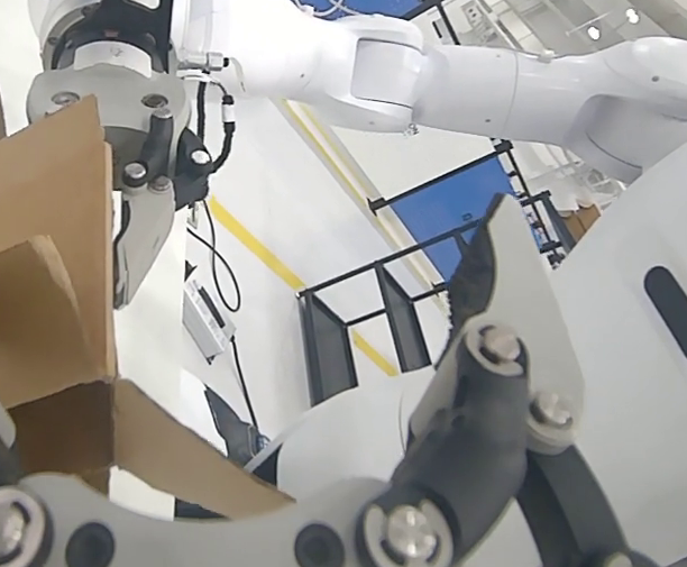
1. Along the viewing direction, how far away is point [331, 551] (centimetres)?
6.7
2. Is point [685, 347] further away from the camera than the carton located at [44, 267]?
yes
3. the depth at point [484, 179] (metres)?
4.190
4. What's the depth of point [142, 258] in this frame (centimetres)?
18.0
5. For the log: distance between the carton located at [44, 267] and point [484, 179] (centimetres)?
429.6
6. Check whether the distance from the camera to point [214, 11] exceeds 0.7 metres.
no
